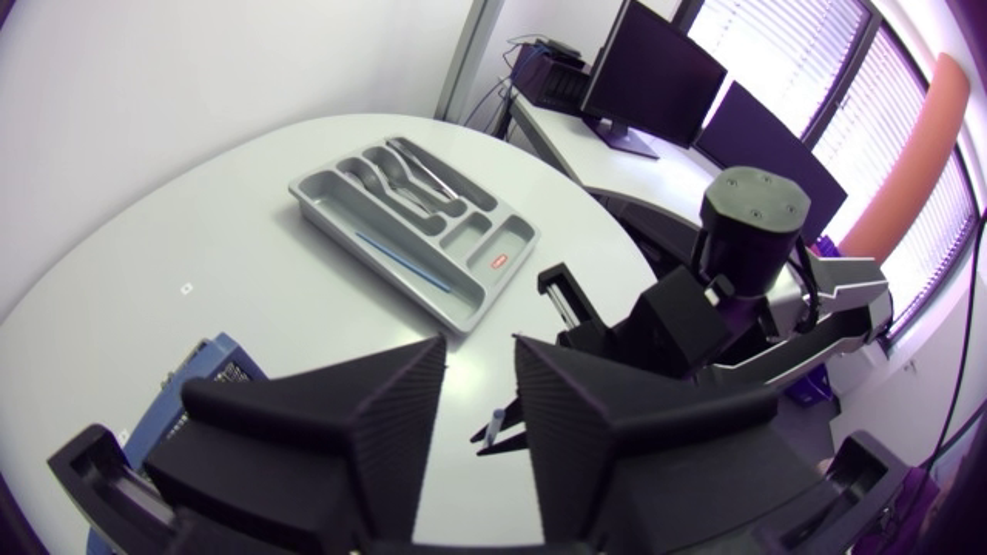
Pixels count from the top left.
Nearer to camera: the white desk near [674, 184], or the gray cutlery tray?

the gray cutlery tray

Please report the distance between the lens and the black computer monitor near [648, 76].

about 1040 mm

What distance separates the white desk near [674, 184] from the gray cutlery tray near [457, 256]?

about 1105 mm

